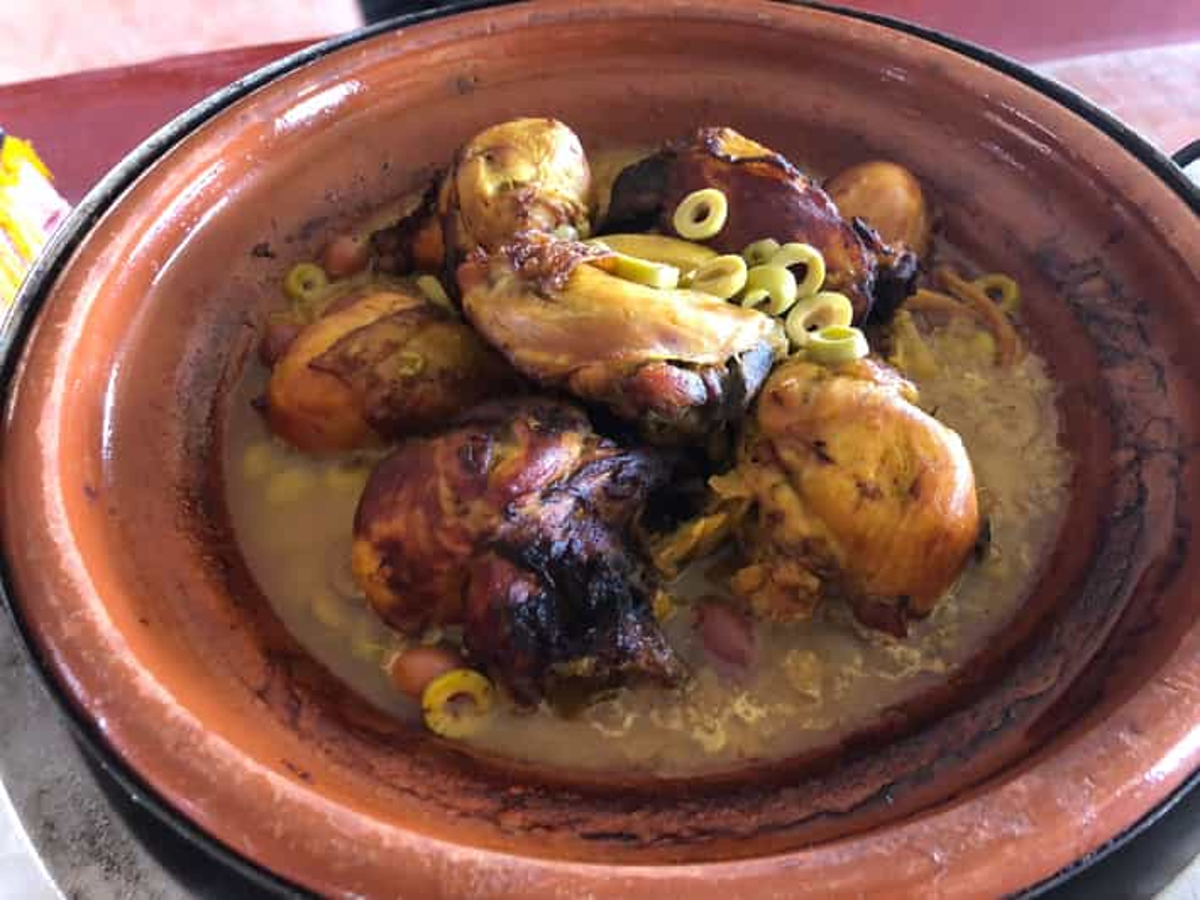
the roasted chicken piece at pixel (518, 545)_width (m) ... 0.075
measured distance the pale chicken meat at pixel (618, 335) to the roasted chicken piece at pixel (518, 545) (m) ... 0.071
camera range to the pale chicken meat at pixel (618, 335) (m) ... 0.447
